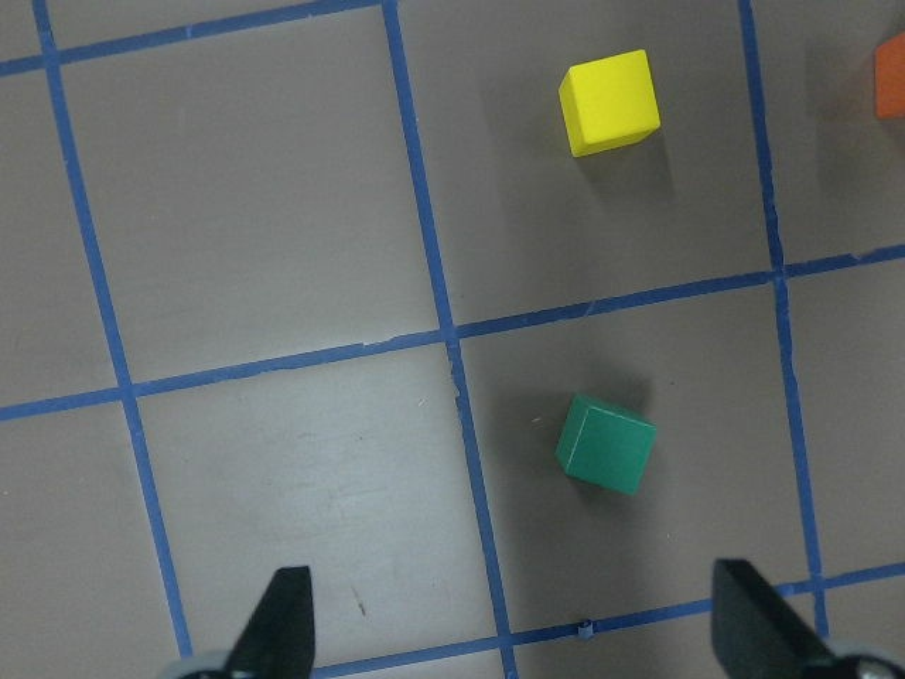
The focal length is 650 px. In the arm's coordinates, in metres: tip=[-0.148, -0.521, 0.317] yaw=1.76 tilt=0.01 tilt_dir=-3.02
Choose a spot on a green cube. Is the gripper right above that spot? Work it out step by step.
Green cube: at (604, 446)
Where the gripper would land: (473, 380)
Offset right in the image ≈ 0.085 m
Offset up in the image ≈ -0.038 m
Image right, in the arm's axes = (cos(yaw), sin(yaw)) = (cos(1.76), sin(1.76)) = (-0.188, 0.982)
Image up, in the arm's axes = (-sin(yaw), cos(yaw)) = (-0.982, -0.188)
Move = offset right * image right + offset up * image up = 0.085 * (-0.188, 0.982) + (-0.038) * (-0.982, -0.188) = (0.021, 0.091) m
New position = tip + move = (-0.148, -0.521) + (0.021, 0.091) = (-0.127, -0.430) m
Distance to move = sqrt(0.021^2 + 0.091^2) = 0.093 m
Lined up (within 0.02 m)? 0.093 >= 0.02, so no
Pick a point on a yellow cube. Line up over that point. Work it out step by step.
Yellow cube: at (608, 99)
Where the gripper would land: (473, 380)
Offset right in the image ≈ 0.086 m
Offset up in the image ≈ 0.185 m
Image right, in the arm's axes = (cos(yaw), sin(yaw)) = (cos(1.76), sin(1.76)) = (-0.188, 0.982)
Image up, in the arm's axes = (-sin(yaw), cos(yaw)) = (-0.982, -0.188)
Move = offset right * image right + offset up * image up = 0.086 * (-0.188, 0.982) + 0.185 * (-0.982, -0.188) = (-0.198, 0.050) m
New position = tip + move = (-0.148, -0.521) + (-0.198, 0.050) = (-0.346, -0.471) m
Distance to move = sqrt((-0.198)^2 + 0.050^2) = 0.204 m
Already lined up (within 0.02 m)? 0.204 >= 0.02, so no
